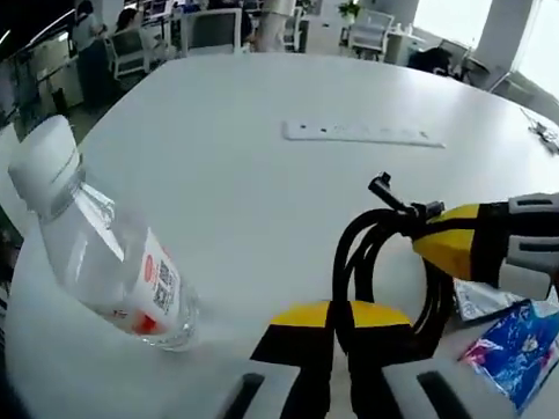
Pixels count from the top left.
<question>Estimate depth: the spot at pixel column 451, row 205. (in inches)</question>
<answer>~10.6 in</answer>
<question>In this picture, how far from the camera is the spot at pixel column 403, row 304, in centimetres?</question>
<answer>~18.8 cm</answer>
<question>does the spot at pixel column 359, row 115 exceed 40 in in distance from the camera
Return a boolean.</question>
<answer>false</answer>
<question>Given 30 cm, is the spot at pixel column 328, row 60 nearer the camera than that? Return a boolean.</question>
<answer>false</answer>
